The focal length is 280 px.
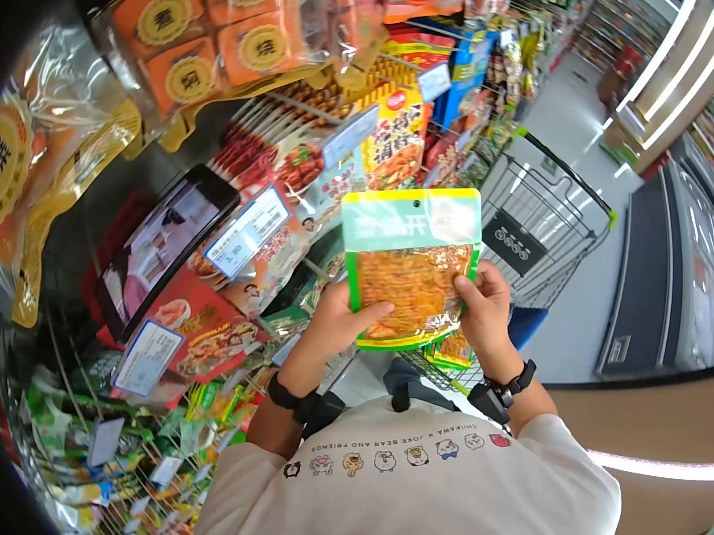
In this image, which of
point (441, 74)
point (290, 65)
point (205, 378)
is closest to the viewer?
point (290, 65)

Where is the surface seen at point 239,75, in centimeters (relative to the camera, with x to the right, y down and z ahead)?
(-9.5, -14.7, 16.0)

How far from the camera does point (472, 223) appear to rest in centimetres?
26.7

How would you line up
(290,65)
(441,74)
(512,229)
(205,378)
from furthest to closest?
1. (512,229)
2. (205,378)
3. (441,74)
4. (290,65)

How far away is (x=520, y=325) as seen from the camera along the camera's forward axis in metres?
0.68

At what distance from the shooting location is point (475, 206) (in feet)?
0.86

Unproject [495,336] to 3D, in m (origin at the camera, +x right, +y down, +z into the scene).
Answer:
(0.164, 0.084, 0.291)

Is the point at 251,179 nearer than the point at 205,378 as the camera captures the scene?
Yes

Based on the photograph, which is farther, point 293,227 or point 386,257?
point 293,227

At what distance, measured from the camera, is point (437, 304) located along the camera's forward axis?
12.28 inches

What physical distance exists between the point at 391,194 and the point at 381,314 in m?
0.13

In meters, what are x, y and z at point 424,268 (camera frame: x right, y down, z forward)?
(0.071, 0.001, 0.285)

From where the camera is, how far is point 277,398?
30.7 cm

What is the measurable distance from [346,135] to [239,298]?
24.7cm

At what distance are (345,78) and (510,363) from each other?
15.06 inches

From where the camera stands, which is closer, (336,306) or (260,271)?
(336,306)

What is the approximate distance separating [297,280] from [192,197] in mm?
455

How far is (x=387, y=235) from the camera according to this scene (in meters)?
0.27

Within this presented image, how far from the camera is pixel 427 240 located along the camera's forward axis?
0.27 m

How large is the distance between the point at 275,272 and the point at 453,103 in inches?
21.79

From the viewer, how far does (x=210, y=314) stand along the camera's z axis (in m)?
0.29

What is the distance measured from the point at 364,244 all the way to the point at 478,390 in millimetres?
241

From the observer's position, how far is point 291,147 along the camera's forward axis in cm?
28.4
